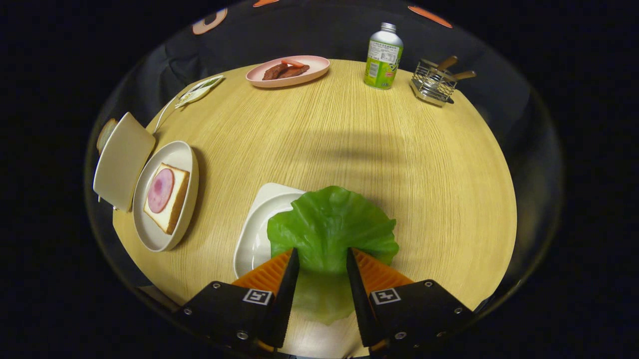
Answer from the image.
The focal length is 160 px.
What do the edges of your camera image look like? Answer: Dark, with a rounded black border
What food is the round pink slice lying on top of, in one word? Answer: Bread
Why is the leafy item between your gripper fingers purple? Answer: It isn't purple; the leafy item is green.
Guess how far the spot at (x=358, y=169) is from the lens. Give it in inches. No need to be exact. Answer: Roughly 7 in from the viewpoint.
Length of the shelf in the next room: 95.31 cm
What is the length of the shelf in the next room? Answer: 95.31 cm
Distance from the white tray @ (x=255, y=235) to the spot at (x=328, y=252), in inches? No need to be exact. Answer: Somewhere around 3 in.
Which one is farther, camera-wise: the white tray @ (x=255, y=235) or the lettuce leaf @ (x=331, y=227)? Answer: The white tray, I'd say.
